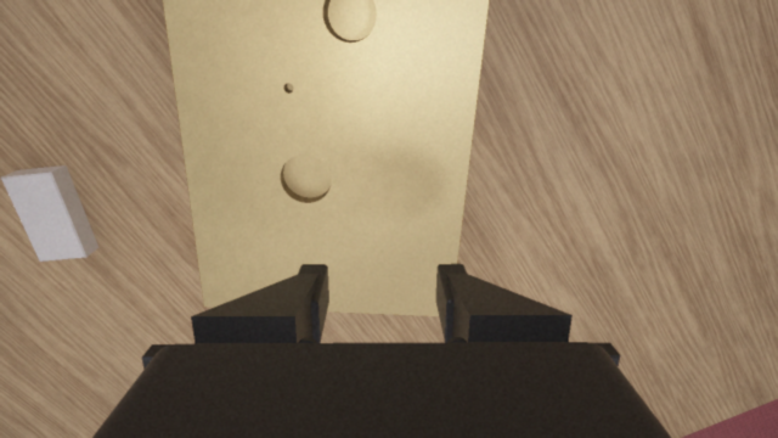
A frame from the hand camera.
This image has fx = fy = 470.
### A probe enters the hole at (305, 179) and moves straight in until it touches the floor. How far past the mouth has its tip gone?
0.8 centimeters

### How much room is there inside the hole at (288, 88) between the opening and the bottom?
0.9 centimeters

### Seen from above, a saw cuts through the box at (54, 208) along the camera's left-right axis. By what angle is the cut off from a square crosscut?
6°

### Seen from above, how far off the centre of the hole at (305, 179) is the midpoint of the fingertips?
4.1 centimeters

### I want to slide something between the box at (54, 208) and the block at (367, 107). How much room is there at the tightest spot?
7.2 centimeters

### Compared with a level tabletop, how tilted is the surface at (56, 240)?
0°

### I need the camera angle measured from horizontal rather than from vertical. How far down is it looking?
66°

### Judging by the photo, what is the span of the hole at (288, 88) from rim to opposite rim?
0.5 centimeters

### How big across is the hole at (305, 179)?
2.6 centimeters

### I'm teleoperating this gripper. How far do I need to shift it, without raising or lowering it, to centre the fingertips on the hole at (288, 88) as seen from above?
6.9 centimeters

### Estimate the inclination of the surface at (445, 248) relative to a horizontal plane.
0°

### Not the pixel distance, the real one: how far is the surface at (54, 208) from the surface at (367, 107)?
18.8 centimeters

